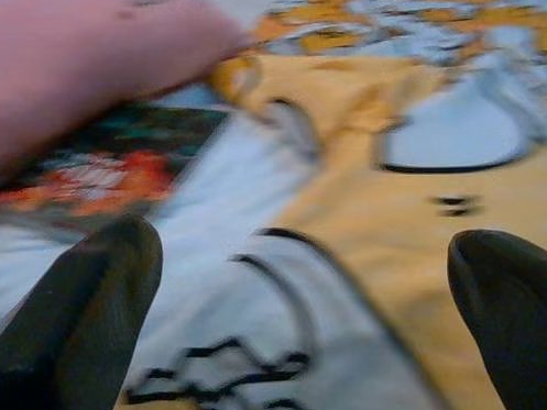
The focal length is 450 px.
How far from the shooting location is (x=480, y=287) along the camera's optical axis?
0.09m

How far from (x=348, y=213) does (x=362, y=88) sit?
0.14 metres

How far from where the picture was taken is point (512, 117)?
307 mm

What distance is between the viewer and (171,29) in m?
0.47

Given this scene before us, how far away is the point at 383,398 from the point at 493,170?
0.15 metres

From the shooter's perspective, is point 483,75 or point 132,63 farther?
point 132,63

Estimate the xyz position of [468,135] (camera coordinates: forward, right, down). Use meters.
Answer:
(0.294, 0.127, -0.045)

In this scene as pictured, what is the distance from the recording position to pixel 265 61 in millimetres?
501

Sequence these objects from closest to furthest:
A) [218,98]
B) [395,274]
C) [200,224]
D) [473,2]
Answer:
[395,274] < [200,224] < [218,98] < [473,2]

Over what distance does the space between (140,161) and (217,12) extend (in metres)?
0.23

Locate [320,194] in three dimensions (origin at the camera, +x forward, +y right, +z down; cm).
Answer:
(28.6, 3.0, -0.7)

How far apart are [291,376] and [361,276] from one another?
69 millimetres

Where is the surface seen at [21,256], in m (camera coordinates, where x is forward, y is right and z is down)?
(0.325, -0.183, 0.038)

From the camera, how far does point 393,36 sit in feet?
2.21

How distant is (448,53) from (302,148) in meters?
0.33

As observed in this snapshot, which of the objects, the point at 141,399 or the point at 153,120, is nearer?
the point at 141,399

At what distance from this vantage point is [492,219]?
0.826 ft

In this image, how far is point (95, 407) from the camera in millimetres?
69

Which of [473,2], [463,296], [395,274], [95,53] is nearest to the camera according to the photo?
[463,296]

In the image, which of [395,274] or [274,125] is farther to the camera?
[274,125]

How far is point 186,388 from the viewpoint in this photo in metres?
0.27

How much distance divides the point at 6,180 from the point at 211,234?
0.18 m

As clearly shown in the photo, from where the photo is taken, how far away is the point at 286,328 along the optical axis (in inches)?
10.16
